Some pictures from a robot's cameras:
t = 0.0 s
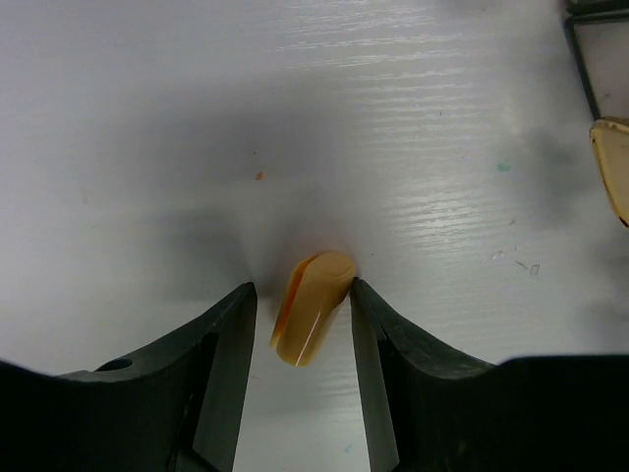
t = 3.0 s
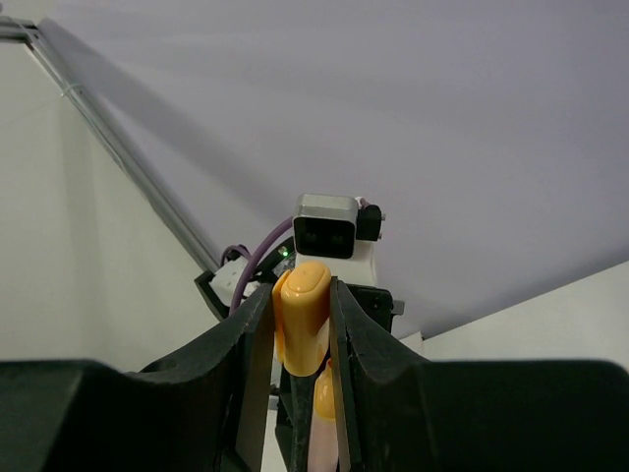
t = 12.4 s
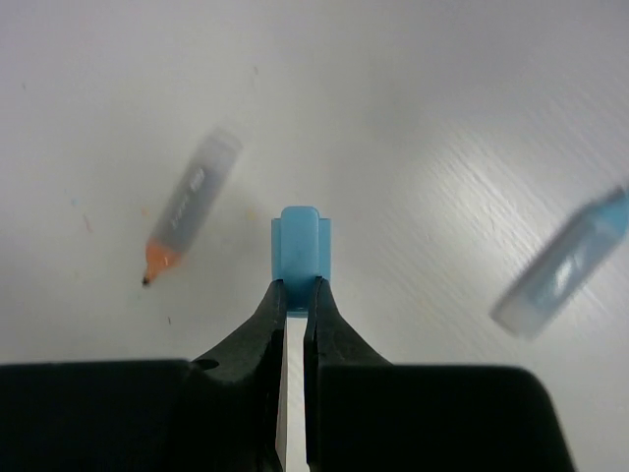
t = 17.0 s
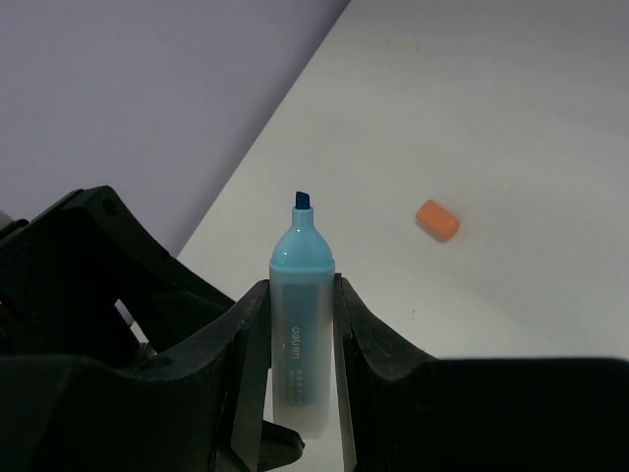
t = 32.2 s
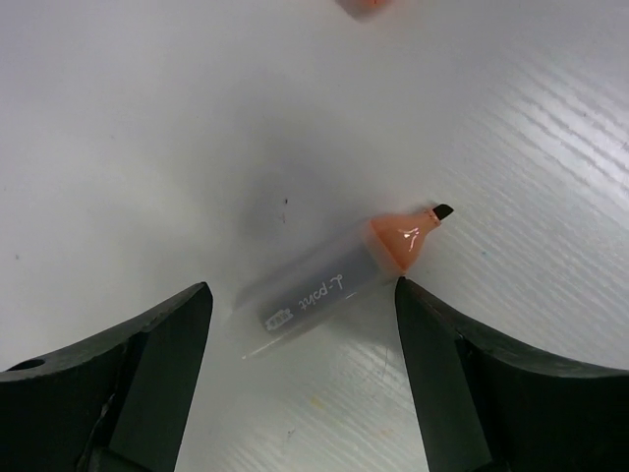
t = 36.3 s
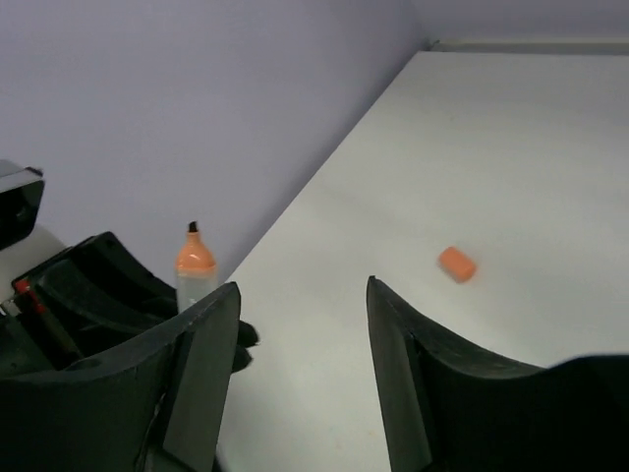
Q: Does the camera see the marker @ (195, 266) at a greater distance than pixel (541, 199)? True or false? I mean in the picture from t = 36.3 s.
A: false
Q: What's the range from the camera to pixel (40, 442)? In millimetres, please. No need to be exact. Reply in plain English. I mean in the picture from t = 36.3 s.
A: Relative to the camera, pixel (40, 442) sits at a depth of 48mm.
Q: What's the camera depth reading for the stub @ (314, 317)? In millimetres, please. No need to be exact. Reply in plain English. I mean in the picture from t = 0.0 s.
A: In camera coordinates, the stub @ (314, 317) has a depth of 142mm.
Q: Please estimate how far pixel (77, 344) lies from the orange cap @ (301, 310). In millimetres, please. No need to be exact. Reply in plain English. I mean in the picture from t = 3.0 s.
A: From pixel (77, 344) to the orange cap @ (301, 310) it is 838mm.
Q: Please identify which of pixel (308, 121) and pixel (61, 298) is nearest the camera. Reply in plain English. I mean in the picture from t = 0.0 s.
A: Of pixel (308, 121) and pixel (61, 298), the one in front from the camera's view is pixel (308, 121).
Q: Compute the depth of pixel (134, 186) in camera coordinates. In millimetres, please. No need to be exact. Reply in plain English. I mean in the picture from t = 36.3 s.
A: The distance between the lens and pixel (134, 186) is 571mm.
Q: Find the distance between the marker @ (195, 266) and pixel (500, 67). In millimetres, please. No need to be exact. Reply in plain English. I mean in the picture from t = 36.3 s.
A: Taking depth into account, the marker @ (195, 266) and pixel (500, 67) are 560mm apart.
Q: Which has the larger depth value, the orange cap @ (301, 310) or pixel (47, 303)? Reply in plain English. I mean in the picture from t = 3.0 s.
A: Measured from the camera, the farther of the orange cap @ (301, 310) and pixel (47, 303) is pixel (47, 303).
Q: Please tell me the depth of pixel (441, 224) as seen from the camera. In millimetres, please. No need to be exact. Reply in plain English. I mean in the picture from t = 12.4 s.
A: Relative to the camera, pixel (441, 224) sits at a depth of 227mm.
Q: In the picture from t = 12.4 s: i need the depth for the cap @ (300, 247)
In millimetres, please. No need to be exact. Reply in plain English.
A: In camera coordinates, the cap @ (300, 247) has a depth of 143mm.
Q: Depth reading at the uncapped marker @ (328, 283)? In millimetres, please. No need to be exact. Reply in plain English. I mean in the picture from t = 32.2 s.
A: The uncapped marker @ (328, 283) lies at roughly 155mm from the camera.
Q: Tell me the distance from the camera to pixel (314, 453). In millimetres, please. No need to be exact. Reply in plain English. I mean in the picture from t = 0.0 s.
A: From where the picture was taken, pixel (314, 453) is about 194mm away.
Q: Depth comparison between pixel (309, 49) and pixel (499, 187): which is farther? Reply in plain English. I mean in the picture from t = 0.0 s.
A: Between pixel (309, 49) and pixel (499, 187), the object deeper in the scene is pixel (499, 187).
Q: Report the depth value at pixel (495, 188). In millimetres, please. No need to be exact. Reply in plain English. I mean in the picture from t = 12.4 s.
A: Relative to the camera, pixel (495, 188) sits at a depth of 223mm.
